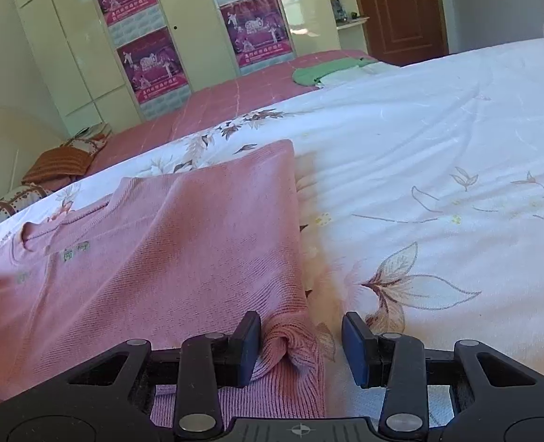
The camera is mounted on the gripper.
Are the camera and the green garment at column 328, row 68 separated by more than 200 centimetres? Return a boolean.
false

Who is nearer to the camera, the floral quilt at column 489, row 174 or the point at column 103, row 157?
the floral quilt at column 489, row 174

When you look at this picture and think about how far things are from the camera, which would you say is nearer, the pink knit sweater at column 150, row 249 or the point at column 374, row 293?
the point at column 374, row 293

Tell me how far into the scene the point at column 105, row 95 sits, measured from the camera. A rough figure will do. Spell it out.
two hundred fifteen centimetres

Give the 3D distance separating the point at column 103, row 157 and the pink knit sweater at column 150, row 249. A rough figure will do. Spell it out.
one hundred sixty-three centimetres

I'm trying to tell which is farther from the camera, the point at column 410, row 379 or the point at column 288, row 396.
the point at column 288, row 396

Quick one: the point at column 468, row 112 or the point at column 108, row 122, which is farther out from the camera?
the point at column 108, row 122

Find the real distance, not the image one, between the green garment at column 328, row 68 and the floral quilt at column 489, row 174. A rough figure will do. Spell it out.
one hundred thirty-three centimetres

